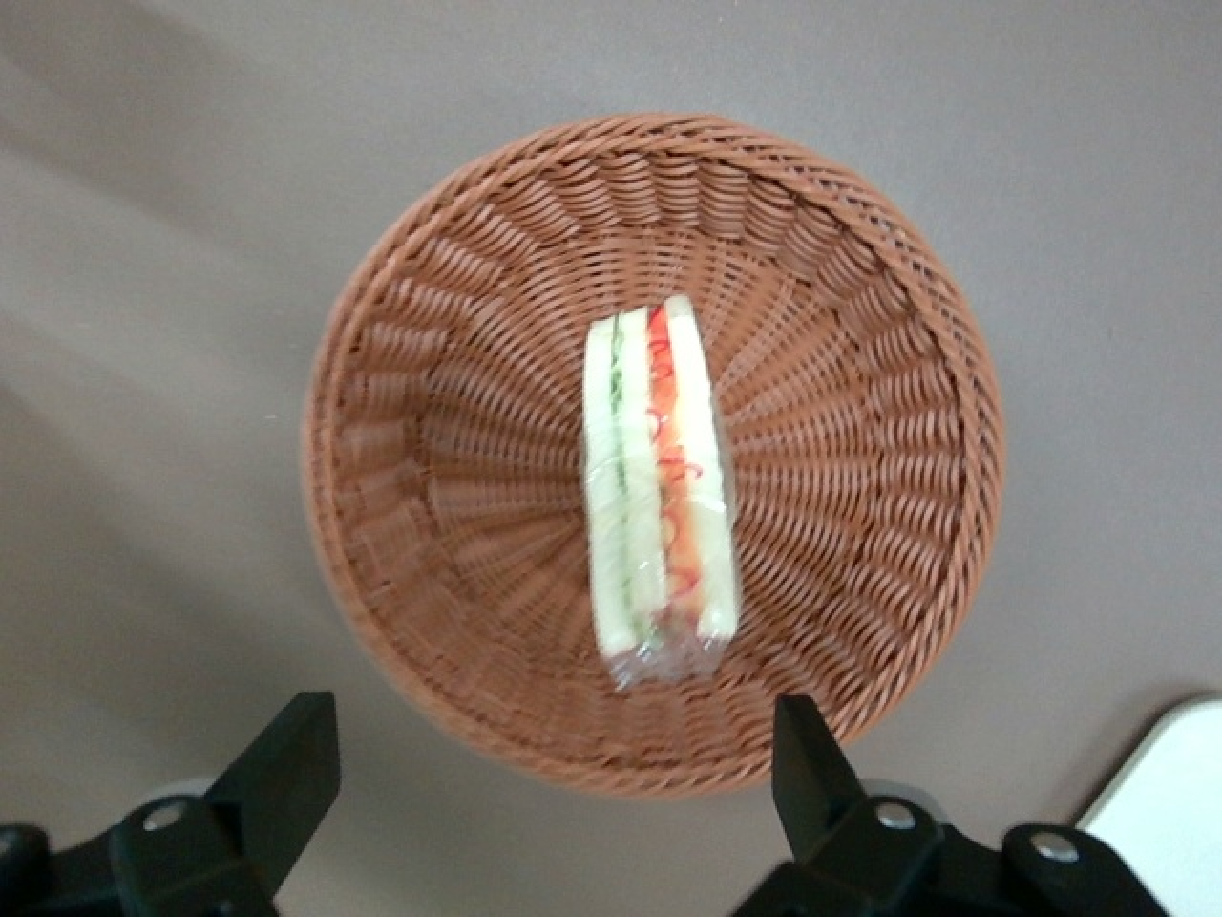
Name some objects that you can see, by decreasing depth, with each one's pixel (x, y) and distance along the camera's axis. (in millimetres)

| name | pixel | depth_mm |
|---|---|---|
| brown wicker basket | [858, 392] | 336 |
| wrapped sandwich | [665, 581] | 247 |

